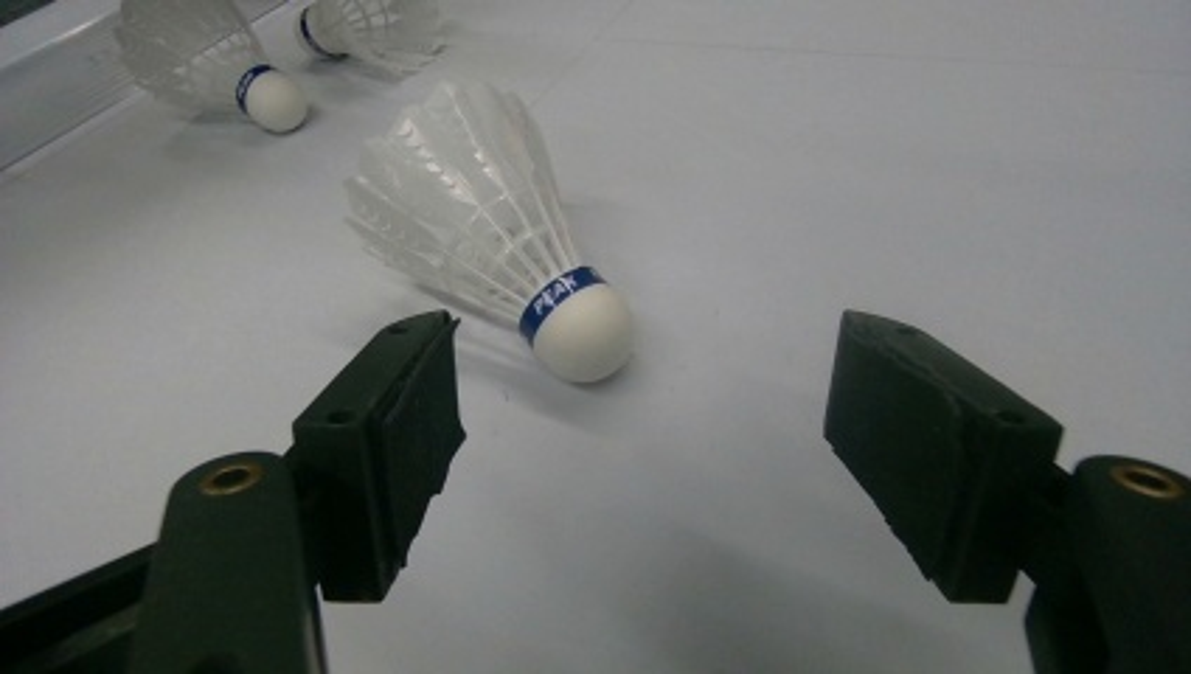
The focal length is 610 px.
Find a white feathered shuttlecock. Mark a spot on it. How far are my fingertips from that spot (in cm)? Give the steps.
Where the fingertips would meet: pixel (642, 372), depth: about 11.2 cm
White feathered shuttlecock: pixel (192, 54), depth: about 26.8 cm
Ahead = object depth - fingertip depth = 26.8 - 11.2 = 15.6 cm
Right of the fingertips: about -18.7 cm
Down from the fingertips: about -13.1 cm
Total distance = sqrt(ahead^2 + right^2 + down^2) = sqrt(15.6^2 + (-18.7)^2 + (-13.1)^2) = 27.7 cm
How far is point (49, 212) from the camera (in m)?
0.269
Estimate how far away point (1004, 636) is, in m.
0.109
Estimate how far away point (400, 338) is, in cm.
8.6
